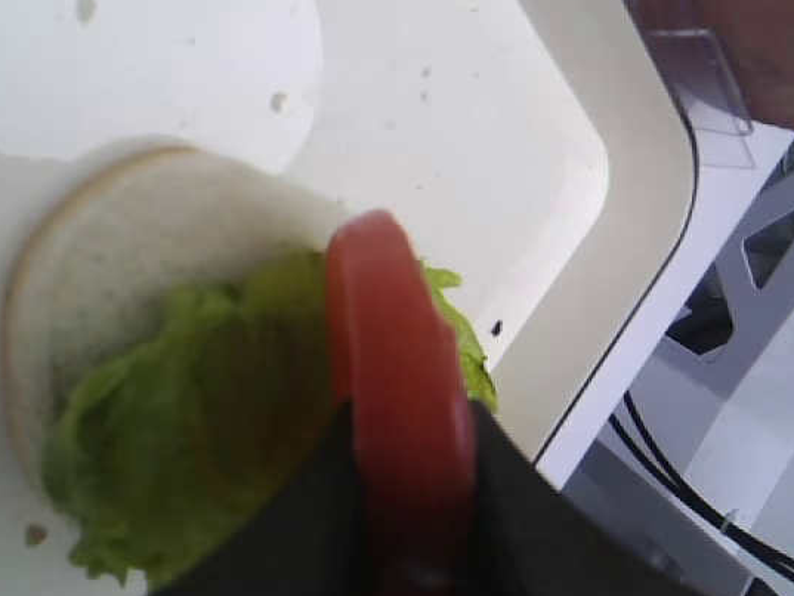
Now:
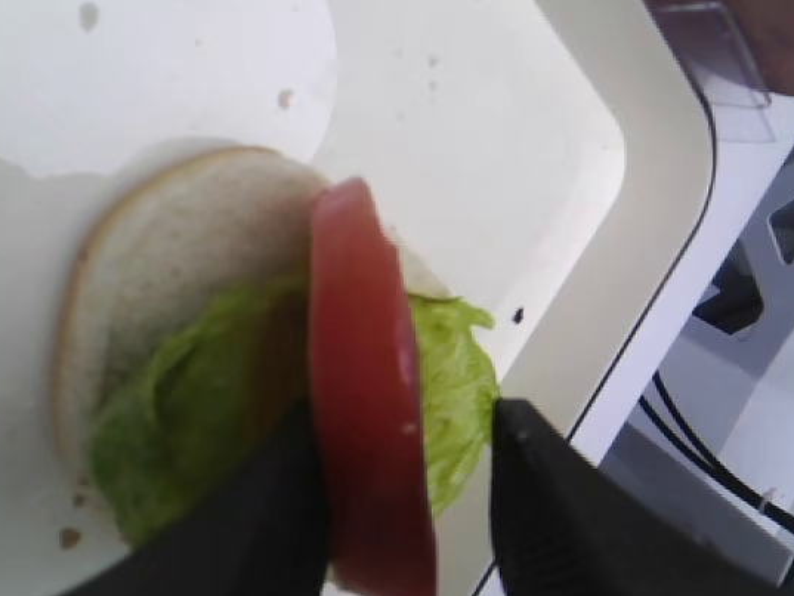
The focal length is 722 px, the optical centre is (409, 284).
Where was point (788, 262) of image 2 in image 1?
[759, 287]
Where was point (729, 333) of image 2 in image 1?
[699, 354]
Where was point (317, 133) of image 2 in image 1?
[306, 137]
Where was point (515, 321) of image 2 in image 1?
[493, 334]
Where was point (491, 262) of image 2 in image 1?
[473, 274]
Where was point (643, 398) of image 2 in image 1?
[614, 416]
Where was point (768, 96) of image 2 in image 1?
[750, 124]
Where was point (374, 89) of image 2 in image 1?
[366, 96]
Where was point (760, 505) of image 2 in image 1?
[722, 525]
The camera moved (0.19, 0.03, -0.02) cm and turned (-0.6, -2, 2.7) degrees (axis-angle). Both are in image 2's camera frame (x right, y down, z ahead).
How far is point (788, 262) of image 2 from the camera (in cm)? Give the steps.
Match in image 1: (759, 287)
Lens distortion: small
Corrected for the turn = (759, 287) rotated by (0.6, 2, -2.7) degrees = (790, 262)
Disparity in x = 790 − 788 = 2 px, too small to triangulate
Depth by eye ≈ 39.6 cm
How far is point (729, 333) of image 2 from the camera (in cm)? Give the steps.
Match in image 1: (699, 354)
Lens distortion: small
Corrected for the turn = (699, 354) rotated by (0.6, 2, -2.7) degrees = (731, 333)
Disparity in x = 731 − 729 = 2 px, too small to triangulate
Depth by eye ≈ 45.9 cm
